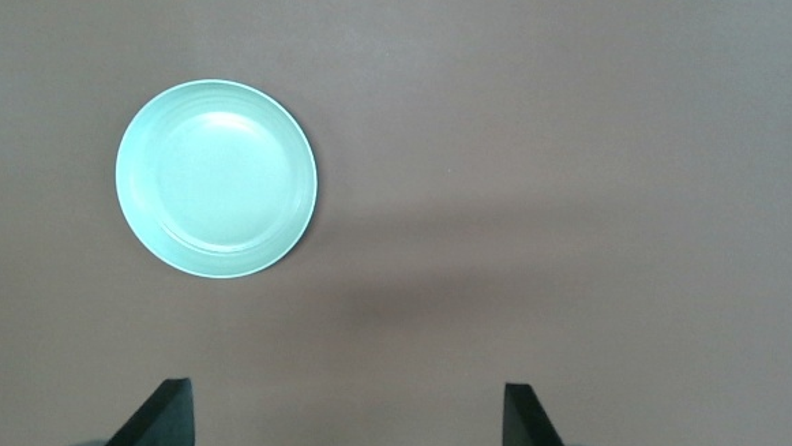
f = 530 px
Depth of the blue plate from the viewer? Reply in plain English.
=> About 540 millimeters from the camera.
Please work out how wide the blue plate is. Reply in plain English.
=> Maybe 197 millimeters.
